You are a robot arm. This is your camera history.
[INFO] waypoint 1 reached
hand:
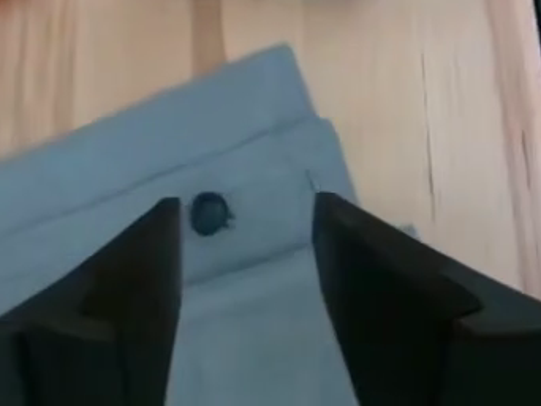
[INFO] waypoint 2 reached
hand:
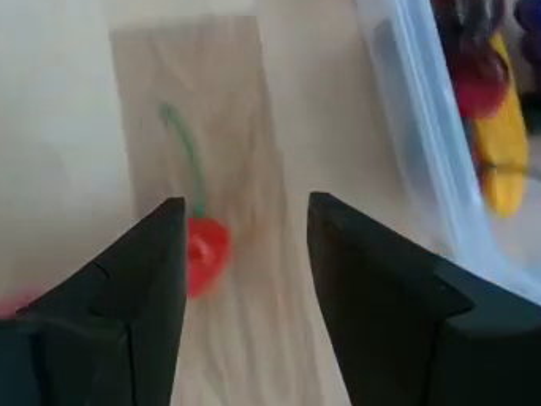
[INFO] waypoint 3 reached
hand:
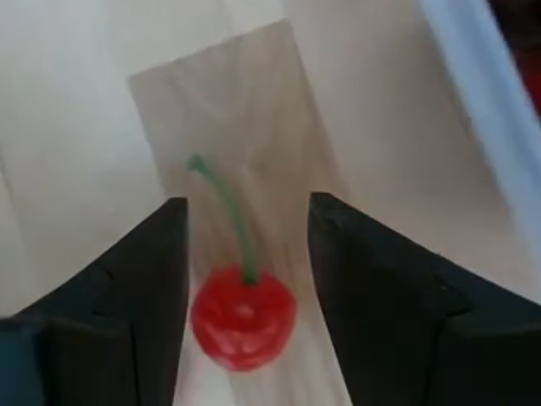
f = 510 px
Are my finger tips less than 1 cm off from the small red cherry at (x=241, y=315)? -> no
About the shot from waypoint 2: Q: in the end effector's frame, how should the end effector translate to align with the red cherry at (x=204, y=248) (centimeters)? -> left: 0.8, down: 2.2
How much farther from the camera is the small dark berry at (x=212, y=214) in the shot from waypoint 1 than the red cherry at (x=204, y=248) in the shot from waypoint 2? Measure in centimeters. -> 4.2
